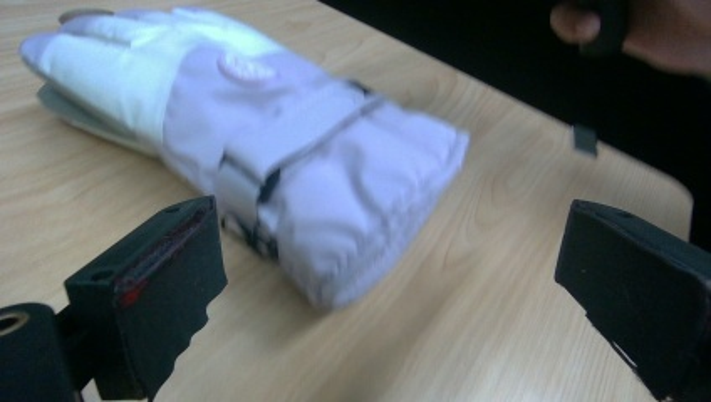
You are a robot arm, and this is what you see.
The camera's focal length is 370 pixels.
Compute the depth of the point at 634,337 in camera coordinates. Answer in centimetres.
Somewhere near 7.2 centimeters.
nearer the camera? the point at 327,34 or the point at 361,180
The point at 361,180, by the look of it.
Quick one: the point at 198,245 or the point at 304,96, which is farther out from the camera?
The point at 304,96 is the farther one.
